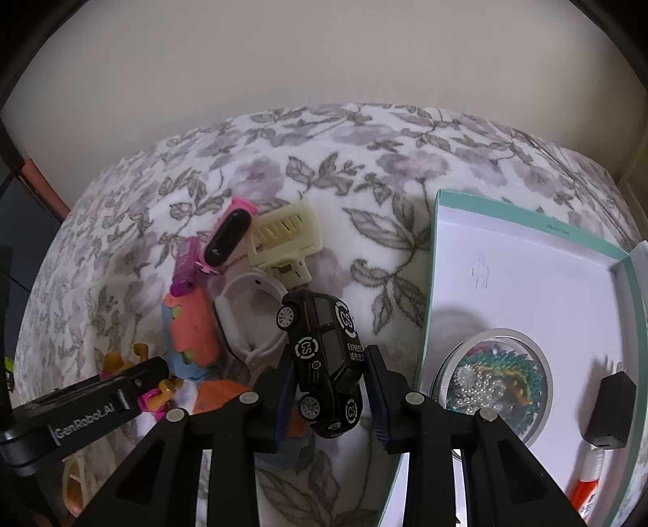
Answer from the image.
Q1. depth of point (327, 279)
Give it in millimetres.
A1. About 169 millimetres

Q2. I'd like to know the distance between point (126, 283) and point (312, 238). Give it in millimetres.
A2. About 217 millimetres

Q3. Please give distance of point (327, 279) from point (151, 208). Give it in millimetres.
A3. About 267 millimetres

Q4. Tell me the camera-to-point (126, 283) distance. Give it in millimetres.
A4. About 205 millimetres

